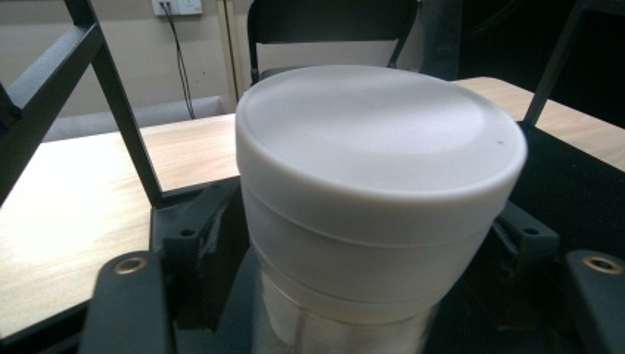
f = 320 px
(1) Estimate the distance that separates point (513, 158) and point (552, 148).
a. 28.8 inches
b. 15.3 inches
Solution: b
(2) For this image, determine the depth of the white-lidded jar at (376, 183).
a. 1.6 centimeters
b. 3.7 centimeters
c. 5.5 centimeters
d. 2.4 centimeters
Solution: c
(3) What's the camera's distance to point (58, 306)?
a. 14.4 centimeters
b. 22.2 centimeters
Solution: b
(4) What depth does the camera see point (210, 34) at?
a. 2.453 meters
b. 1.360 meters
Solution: b
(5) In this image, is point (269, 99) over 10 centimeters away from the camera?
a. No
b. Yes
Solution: a
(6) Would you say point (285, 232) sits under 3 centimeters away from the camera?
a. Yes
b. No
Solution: b
